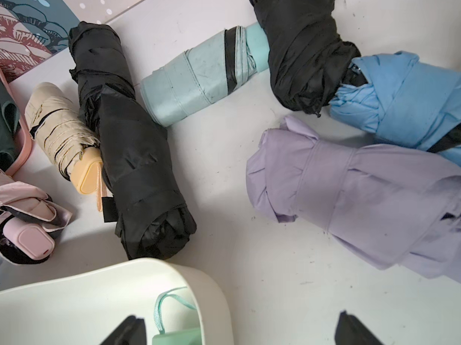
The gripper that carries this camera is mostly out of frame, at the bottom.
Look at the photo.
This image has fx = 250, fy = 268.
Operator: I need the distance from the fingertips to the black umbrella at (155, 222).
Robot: 6 inches
